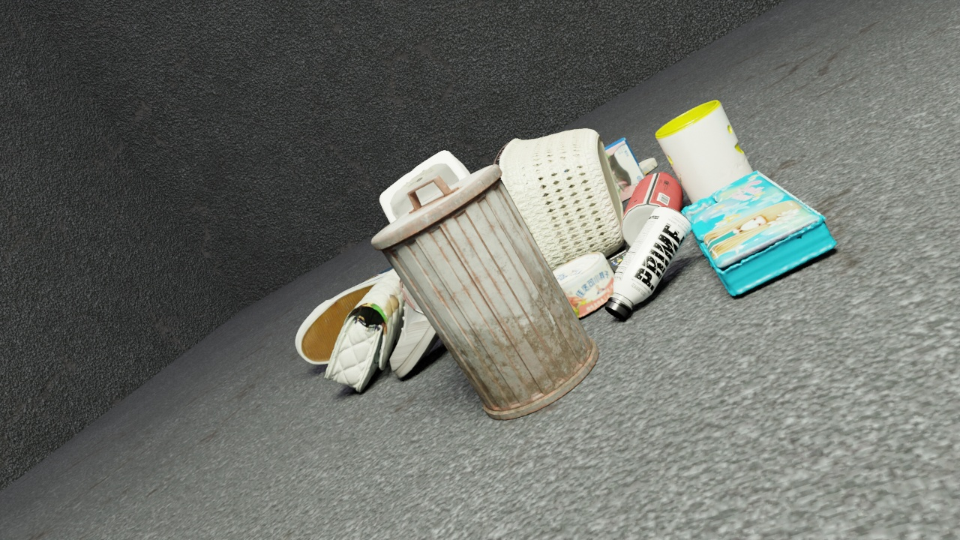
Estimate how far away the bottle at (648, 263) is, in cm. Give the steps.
Opposite edges: (676, 210), (615, 316)
Physical span ≈ 11.9 cm
Span in pixels = √((676 - 615)² + (316 - 210)²) = 122 px
Focal length ≈ 690 px
Distance = focal length · physical span / span in pixels = 690 · 11.9 / 122 = 67.3 cm
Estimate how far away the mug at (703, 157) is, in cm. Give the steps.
Opposite edges: (684, 112), (724, 186)
Physical span ≈ 10.2 cm
Span in pixels = √((724 - 684)² + (186 - 112)²) = 84 px
Distance = focal length · physical span / span in pixels = 690 · 10.2 / 84 = 83.8 cm
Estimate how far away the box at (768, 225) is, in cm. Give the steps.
Opposite edges: (712, 268), (821, 214)
Physical span ≈ 11.6 cm
Span in pixels = √((821 - 712)² + (268 - 214)²) = 122 px
Distance = focal length · physical span / span in pixels = 690 · 11.6 / 122 = 65.6 cm
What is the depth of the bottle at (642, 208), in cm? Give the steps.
Opposite edges: (622, 231), (682, 190)
Physical span ≈ 9.0 cm
Span in pixels = √((682 - 622)² + (231 - 190)²) = 73 px
Distance = focal length · physical span / span in pixels = 690 · 9.0 / 73 = 85.1 cm
